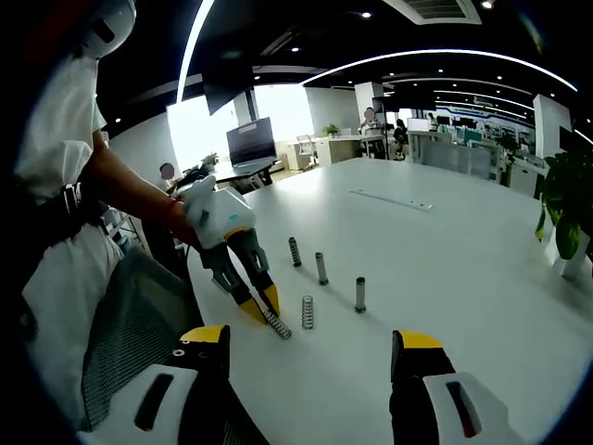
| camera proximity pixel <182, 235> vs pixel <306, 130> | Pixel <182, 235>. |
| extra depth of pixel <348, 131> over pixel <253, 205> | 3.786 meters. |
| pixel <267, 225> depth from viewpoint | 0.548 meters. |
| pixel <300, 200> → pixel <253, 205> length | 0.190 meters. |
